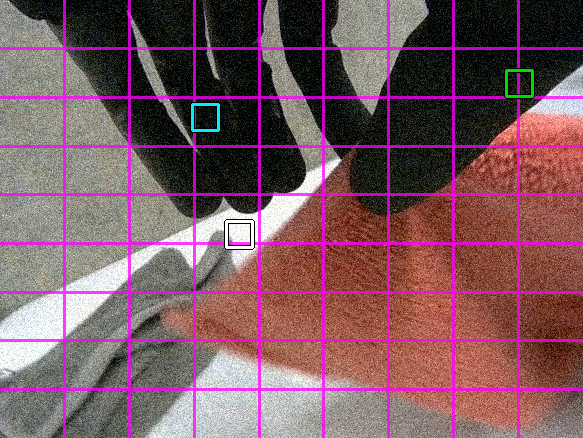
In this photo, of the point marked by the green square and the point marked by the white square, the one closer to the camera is the point marked by the green square.
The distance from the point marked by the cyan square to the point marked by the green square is 85 mm.
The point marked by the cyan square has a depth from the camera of 120 mm.
